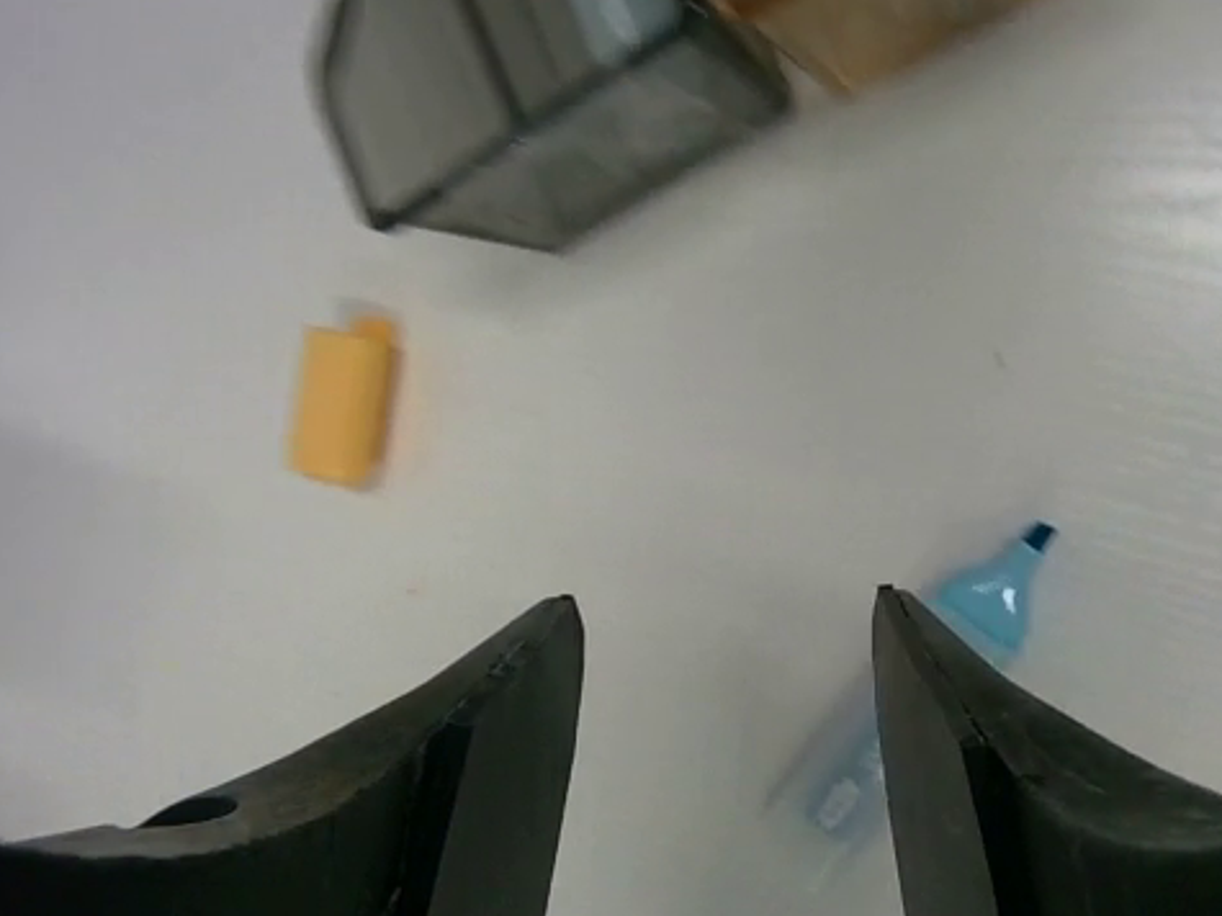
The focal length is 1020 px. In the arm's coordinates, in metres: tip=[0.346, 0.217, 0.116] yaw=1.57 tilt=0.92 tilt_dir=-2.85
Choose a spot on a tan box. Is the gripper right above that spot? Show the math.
Tan box: at (863, 1)
Spot straight below the gripper: (883, 563)
Gap right in the picture ≈ 0.011 m
Gap up in the picture ≈ 0.104 m
Picture right, in the arm's axes = (cos(yaw), sin(yaw)) = (cos(1.57), sin(1.57)) = (0.001, 1.000)
Picture up, in the arm's axes = (-sin(yaw), cos(yaw)) = (-1.000, 0.001)
Move = gap right × picture right + gap up × picture up = 0.011 × (0.001, 1.000) + 0.104 × (-1.000, 0.001) = (-0.104, 0.011) m
New position = tip + move = (0.346, 0.217) + (-0.104, 0.011) = (0.242, 0.228) m
Distance to move = √((-0.104)² + 0.011²) = 0.105 m
Lined up (within 0.02 m)? 0.105 ≥ 0.02, so no
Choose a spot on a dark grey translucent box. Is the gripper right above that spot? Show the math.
Dark grey translucent box: at (526, 65)
Spot straight below the gripper: (883, 563)
Gap right in the picture ≈ -0.048 m
Gap up in the picture ≈ 0.096 m
Picture right, in the arm's axes = (cos(yaw), sin(yaw)) = (cos(1.57), sin(1.57)) = (0.001, 1.000)
Picture up, in the arm's axes = (-sin(yaw), cos(yaw)) = (-1.000, 0.001)
Move = gap right × picture right + gap up × picture up = -0.048 × (0.001, 1.000) + 0.096 × (-1.000, 0.001) = (-0.096, -0.048) m
New position = tip + move = (0.346, 0.217) + (-0.096, -0.048) = (0.250, 0.169) m
Distance to move = √((-0.096)² + (-0.048)²) = 0.107 m
Lined up (within 0.02 m)? 0.107 ≥ 0.02, so no
